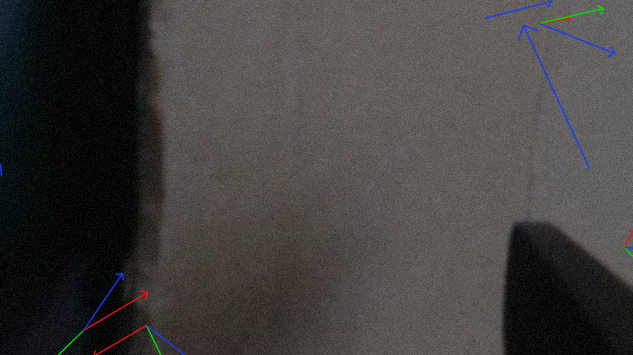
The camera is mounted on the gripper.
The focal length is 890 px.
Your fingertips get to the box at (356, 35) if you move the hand 0.8 cm to the right, 2.9 cm up and 2.5 cm forward.
